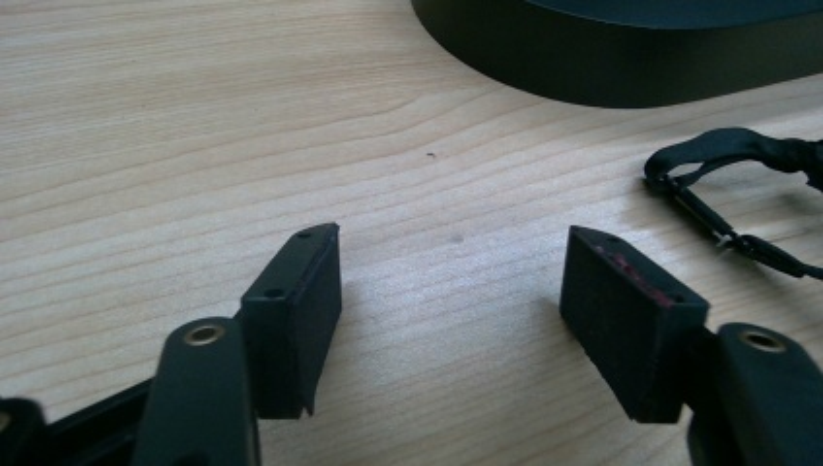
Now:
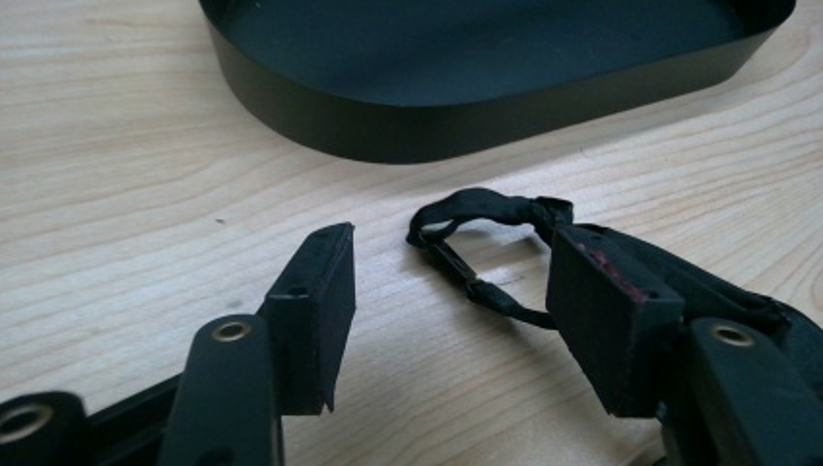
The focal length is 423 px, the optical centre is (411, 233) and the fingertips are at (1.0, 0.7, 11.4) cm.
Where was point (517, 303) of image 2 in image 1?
[801, 262]
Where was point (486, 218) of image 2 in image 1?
[754, 160]
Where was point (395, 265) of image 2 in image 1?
[626, 212]
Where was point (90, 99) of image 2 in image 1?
[294, 37]
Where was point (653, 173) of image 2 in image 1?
out of view
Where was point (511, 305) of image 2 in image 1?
[800, 264]
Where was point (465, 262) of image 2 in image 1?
[717, 214]
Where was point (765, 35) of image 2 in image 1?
out of view
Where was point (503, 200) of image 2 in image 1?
[774, 142]
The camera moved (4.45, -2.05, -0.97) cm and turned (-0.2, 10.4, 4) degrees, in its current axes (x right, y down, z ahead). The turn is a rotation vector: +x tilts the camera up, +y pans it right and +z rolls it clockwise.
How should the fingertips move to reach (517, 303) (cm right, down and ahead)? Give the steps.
Same point in image 1: (801, 262)
Lens distortion: small
With the camera's turn undone = (801, 262) rotated by (0.2, -10.4, -4) degrees = (679, 236)
Shift in x = 679 - 517 = 162 px
Pixels from centre = 679 - 411 = 268 px
Depth = (focal length * move right - pixels from centre * move ahead) / shift = (423 * 4.45 - 268 * (-0.97)) / 162 = (1882.35 - (-259.96)) / 162 = 2142.31 / 162 = 13.2 cm
Right of the camera = (x - centre x) * depth / focal length = (517 - 411) * 13.2 / 423 = 3.3 cm
Down from the camera = (y - centre y) * depth / focal length = (303 - 233) * 13.2 / 423 = 2.2 cm
From the fingertips = (right, down, depth) - fingertips = (3.3, 2.2, 13.2) - (1.0, 0.7, 11.4) = (2.3, 1.5, 1.8) cm
Between the fingers? no
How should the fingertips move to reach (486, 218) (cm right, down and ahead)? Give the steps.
Same point in image 1: (754, 160)
Lens distortion: small
With the camera's turn undone = (754, 160) rotated by (0.2, -10.4, -4) degrees = (637, 148)
Shift in x = 637 - 486 = 151 px
Pixels from centre = 637 - 411 = 226 px
Depth = (focal length * move right - pixels from centre * move ahead) / shift = (423 * 4.45 - 226 * (-0.97)) / 151 = (1882.35 - (-219.22)) / 151 = 2101.57 / 151 = 13.9 cm
Right of the camera = (x - centre x) * depth / focal length = (486 - 411) * 13.9 / 423 = 2.5 cm
Down from the camera = (y - centre y) * depth / focal length = (218 - 233) * 13.9 / 423 = -0.5 cm
From the fingertips = (right, down, depth) - fingertips = (2.5, -0.5, 13.9) - (1.0, 0.7, 11.4) = (1.5, -1.2, 2.5) cm
Between the fingers? no
